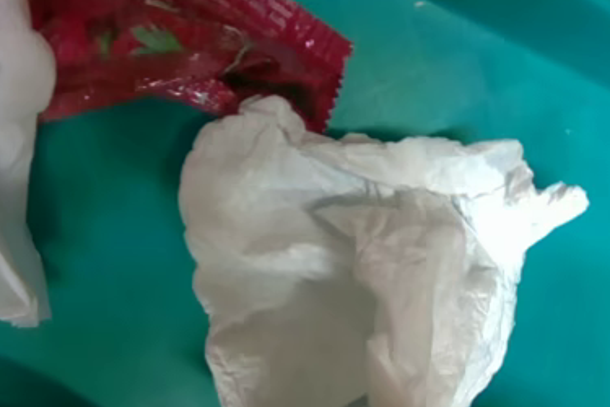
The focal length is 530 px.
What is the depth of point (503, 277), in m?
0.12
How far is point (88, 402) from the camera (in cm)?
14.2
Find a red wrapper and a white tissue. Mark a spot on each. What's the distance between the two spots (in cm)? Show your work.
Red wrapper: at (204, 41), depth ≈ 9.2 cm
White tissue: at (360, 236), depth ≈ 11.0 cm
Offset across the image ≈ 4.4 cm
Depth offset = 11.0 - 9.2 = 1.8 cm
Straight-line distance = √(offset across the image² + depth offset²) = √(4.4² + 1.8²) = 4.8 cm
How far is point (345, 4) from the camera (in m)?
0.12
